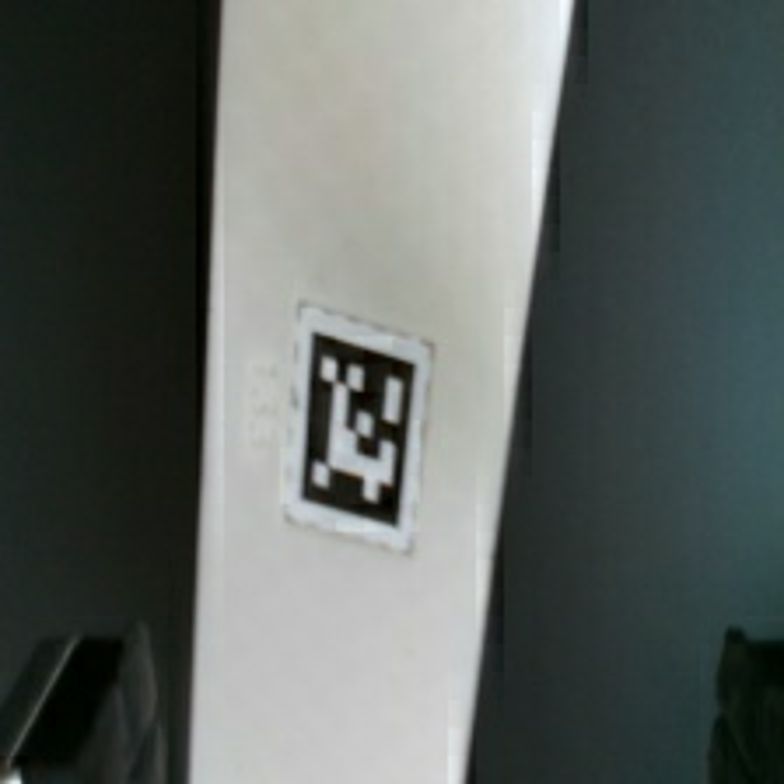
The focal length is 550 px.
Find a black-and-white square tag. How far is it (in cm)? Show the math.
Position in the image: (355, 449)
Edge pixels: (296, 423), (422, 434)
Apparent size = √((422 − 296)² + (434 − 423)²) = 126 px
True size ≈ 2.4 cm
Depth = focal length × true size / apparent size = 550 × 2.4 / 126 = 10.5 cm
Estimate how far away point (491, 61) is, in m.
0.096
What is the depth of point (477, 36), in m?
0.096
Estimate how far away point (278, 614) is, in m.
0.112
